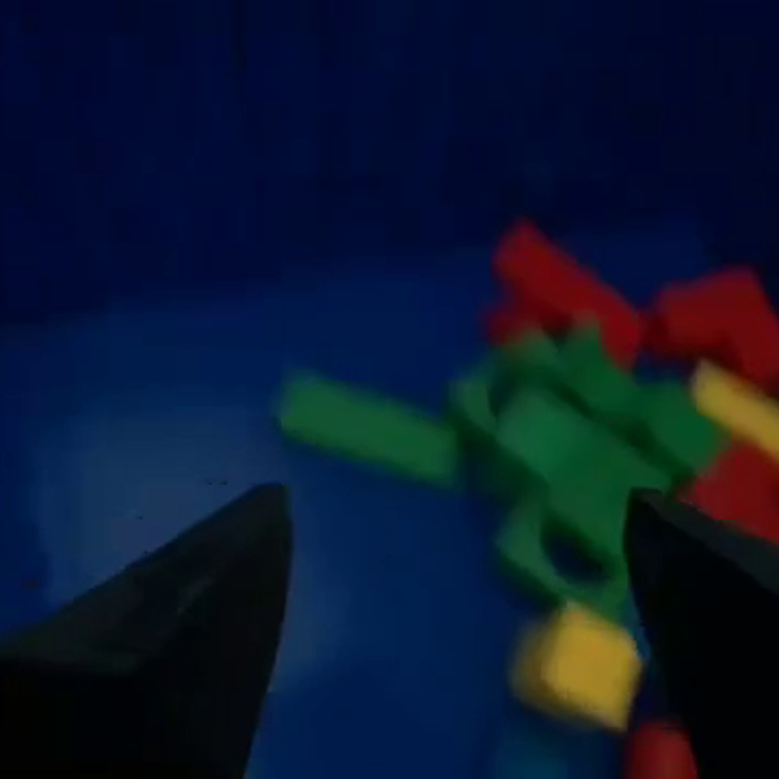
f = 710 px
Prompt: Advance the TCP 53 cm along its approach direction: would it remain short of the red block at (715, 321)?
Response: no

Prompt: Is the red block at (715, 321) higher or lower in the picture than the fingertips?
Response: higher

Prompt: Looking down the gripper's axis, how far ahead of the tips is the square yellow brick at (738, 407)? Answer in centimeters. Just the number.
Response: 24

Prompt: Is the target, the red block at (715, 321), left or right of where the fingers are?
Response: right

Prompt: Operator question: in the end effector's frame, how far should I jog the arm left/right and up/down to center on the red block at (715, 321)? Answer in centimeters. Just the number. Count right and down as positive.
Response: 16, 4

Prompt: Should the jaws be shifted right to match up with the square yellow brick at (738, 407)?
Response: yes

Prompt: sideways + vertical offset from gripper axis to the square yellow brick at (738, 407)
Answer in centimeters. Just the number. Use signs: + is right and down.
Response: 17, 8

